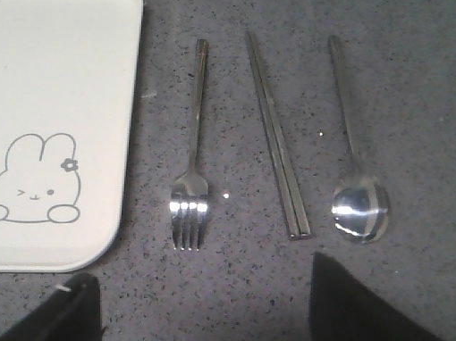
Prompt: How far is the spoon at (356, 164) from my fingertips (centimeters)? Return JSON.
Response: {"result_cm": 22.4}

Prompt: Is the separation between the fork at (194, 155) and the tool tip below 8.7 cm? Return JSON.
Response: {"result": false}

